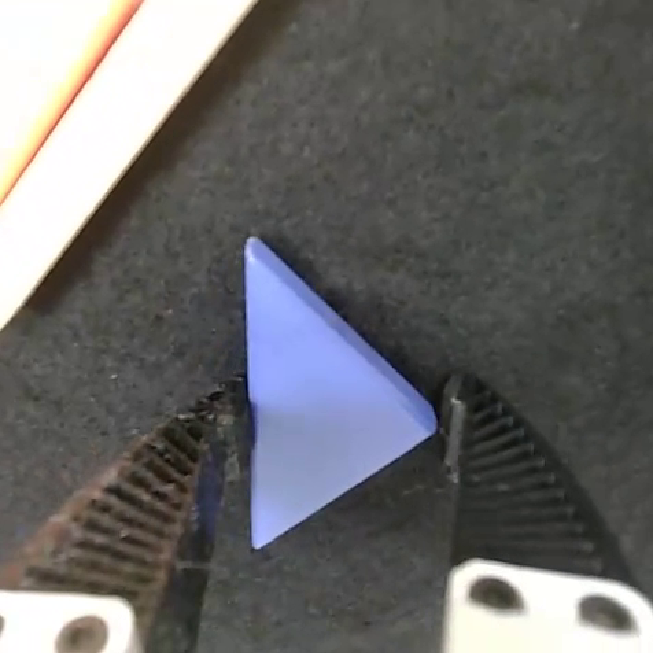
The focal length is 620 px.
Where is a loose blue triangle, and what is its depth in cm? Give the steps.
Position in the image: (313, 398)
Endpoints: (248, 393), (413, 389)
Apparent size = √((413 - 248)² + (393 - 389)²) = 165 px
True size ≈ 3.0 cm
Distance from the camera = focal length · true size / apparent size = 620 · 3.0 / 165 = 11.3 cm
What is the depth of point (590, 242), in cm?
10.3
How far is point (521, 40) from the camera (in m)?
0.09
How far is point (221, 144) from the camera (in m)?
0.10
